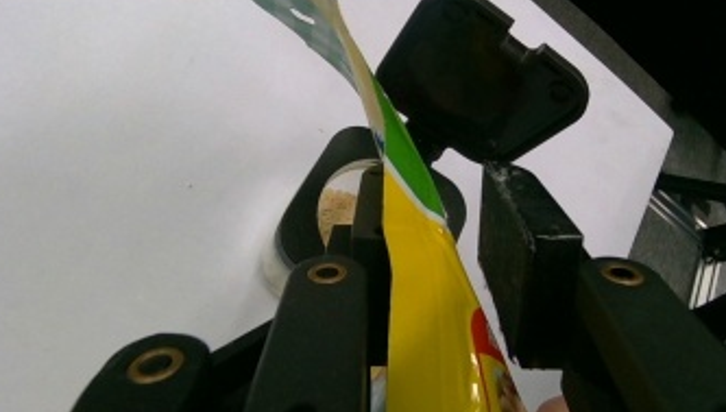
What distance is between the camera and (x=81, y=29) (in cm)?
27.3

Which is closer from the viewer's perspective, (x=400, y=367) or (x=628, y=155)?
(x=400, y=367)

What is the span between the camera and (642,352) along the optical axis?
2.20 inches

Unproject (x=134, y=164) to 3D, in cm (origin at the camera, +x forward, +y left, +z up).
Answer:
(26.2, 12.3, 2.3)

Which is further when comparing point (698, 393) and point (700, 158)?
point (700, 158)

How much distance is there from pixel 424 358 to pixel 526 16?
39.3 cm

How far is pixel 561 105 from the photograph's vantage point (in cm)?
17.3

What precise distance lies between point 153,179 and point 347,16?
6.87 inches

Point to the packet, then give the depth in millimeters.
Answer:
(430, 314), 76 millimeters

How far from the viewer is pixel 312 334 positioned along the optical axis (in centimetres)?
6.3

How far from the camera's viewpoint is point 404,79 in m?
0.20

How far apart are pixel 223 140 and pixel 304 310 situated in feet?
0.76

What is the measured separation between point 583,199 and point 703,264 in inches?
48.54

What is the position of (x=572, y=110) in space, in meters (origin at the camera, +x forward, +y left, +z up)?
(0.172, -0.079, 0.036)

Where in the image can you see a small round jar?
(332,219)

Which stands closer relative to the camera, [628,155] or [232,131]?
[232,131]

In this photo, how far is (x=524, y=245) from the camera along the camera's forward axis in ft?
0.26

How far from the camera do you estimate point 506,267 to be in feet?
0.29

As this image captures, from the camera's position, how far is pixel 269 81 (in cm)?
30.1
